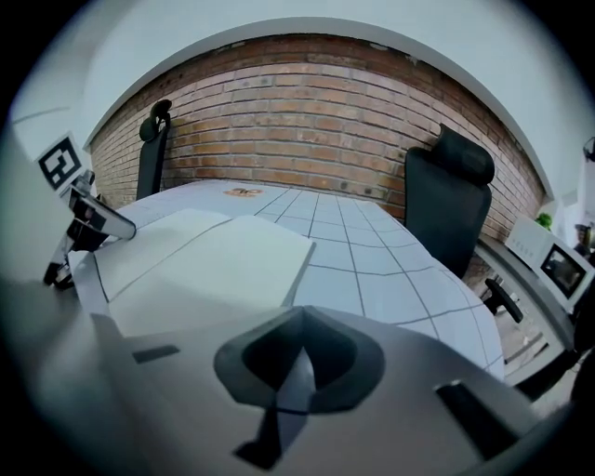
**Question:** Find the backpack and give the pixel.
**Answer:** I can't answer that: there isn't a backpack in the photo.

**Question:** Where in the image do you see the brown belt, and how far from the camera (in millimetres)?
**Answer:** I don't see the brown belt anywhere in the frame.

**Question:** Estimate depth: the notebook located at column 204, row 260. No need to be exact.
**Answer:** I'd estimate 142 mm.

